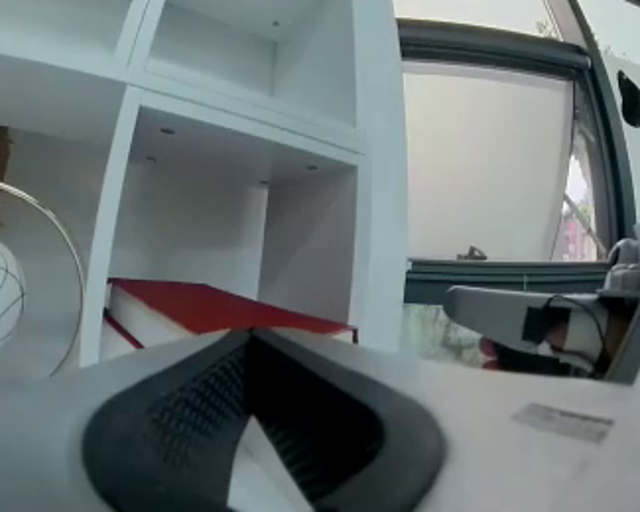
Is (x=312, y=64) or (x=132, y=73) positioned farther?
(x=312, y=64)

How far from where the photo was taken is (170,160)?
360 millimetres

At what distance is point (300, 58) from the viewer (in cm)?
45.9

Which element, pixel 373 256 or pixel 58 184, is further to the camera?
pixel 373 256

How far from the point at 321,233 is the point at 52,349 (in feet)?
1.542

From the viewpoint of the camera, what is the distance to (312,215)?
16.56 inches

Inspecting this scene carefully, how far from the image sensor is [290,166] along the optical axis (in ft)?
1.209

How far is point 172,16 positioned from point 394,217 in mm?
600

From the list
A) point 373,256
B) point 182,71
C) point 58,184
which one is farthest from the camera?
point 373,256

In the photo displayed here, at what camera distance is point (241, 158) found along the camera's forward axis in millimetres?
339

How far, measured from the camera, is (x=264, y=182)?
1.504ft

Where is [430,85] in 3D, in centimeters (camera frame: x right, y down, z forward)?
(45.8, -62.7, 103.9)

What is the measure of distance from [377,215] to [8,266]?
1.945 ft

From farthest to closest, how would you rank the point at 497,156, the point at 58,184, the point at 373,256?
the point at 497,156 > the point at 373,256 > the point at 58,184

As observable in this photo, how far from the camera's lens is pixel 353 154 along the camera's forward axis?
348 mm

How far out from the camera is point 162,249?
0.455 meters

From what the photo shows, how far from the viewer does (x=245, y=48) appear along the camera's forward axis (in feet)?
1.610

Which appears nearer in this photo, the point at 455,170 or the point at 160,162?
the point at 160,162

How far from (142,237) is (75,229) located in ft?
0.371

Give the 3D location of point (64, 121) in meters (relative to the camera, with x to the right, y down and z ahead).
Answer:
(-0.313, -0.157, 0.251)

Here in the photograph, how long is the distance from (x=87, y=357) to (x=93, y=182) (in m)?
0.334

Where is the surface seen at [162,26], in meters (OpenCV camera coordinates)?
(-0.270, -0.414, 0.380)

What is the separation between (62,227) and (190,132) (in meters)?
0.183
